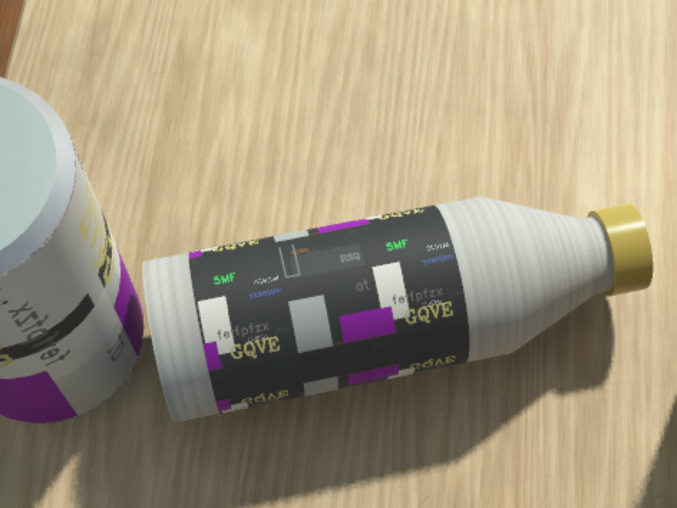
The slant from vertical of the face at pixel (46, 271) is 0°.
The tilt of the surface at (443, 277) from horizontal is 17°.
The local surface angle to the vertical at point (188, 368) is 46°.
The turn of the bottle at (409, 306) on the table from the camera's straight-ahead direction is 80°.
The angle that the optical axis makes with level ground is 65°.
